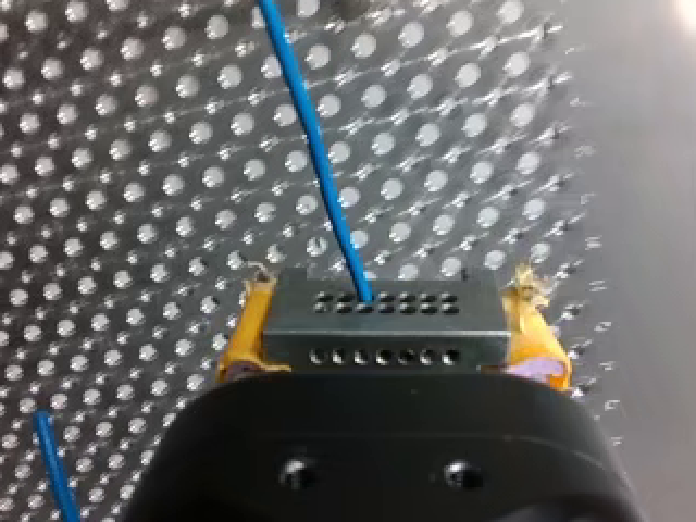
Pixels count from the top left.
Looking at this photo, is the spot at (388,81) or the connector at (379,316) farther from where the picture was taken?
the spot at (388,81)
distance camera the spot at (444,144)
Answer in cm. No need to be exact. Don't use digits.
twenty-eight centimetres
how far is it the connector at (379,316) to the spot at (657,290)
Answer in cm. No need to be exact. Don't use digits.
twenty-one centimetres
